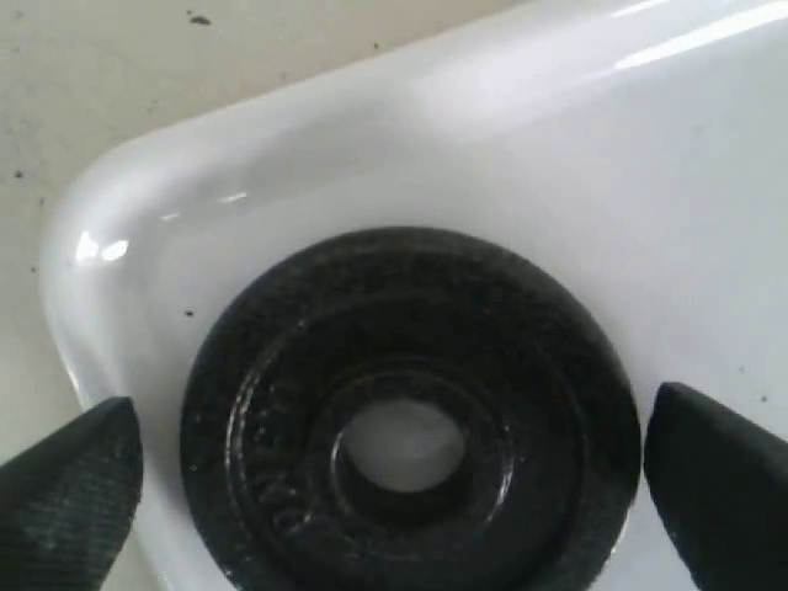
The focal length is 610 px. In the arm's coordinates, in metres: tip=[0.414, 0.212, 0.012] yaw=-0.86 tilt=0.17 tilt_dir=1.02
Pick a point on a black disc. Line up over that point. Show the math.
Black disc: at (436, 319)
Spot straight below the gripper: (391, 411)
Gap right in the picture ~ 0.008 m
Gap up in the picture ~ 0.023 m
Picture right, in the arm's axes = (cos(yaw), sin(yaw)) = (cos(-0.86), sin(-0.86)) = (0.652, -0.758)
Picture up, in the arm's axes = (-sin(yaw), cos(yaw)) = (0.758, 0.652)
Move = gap right * picture right + gap up * picture up = 0.008 * (0.652, -0.758) + 0.023 * (0.758, 0.652) = (0.023, 0.009) m
Goal = tip + move = (0.414, 0.212) + (0.023, 0.009) = (0.437, 0.221) m
Length of the move = sqrt(0.023**2 + 0.009**2) = 0.025 m
Lined up before the move (within 0.02 m)? 0.025 >= 0.02, so no
